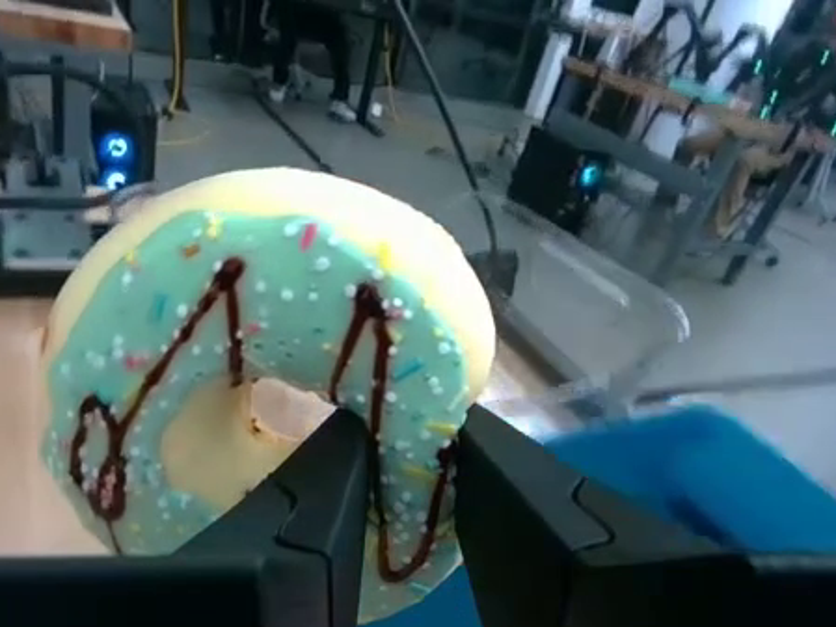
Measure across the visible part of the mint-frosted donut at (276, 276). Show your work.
Real size: about 6.7 cm
Edge pixels: (48, 349), (465, 417)
Size in the image = sqrt((465 - 48)^2 + (417 - 349)^2) = 423 px
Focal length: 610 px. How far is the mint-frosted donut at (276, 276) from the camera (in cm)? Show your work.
Distance = focal length * real size / size in the image = 610 * 6.7 / 423 = 9.7 cm
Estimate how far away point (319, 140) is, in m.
3.806
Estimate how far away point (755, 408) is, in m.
2.152
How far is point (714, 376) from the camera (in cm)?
228.7
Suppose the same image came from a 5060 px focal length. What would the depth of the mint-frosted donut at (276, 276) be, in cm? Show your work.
Distance = focal length * real size / size in the image = 5060 * 6.7 / 423 = 80.1 cm
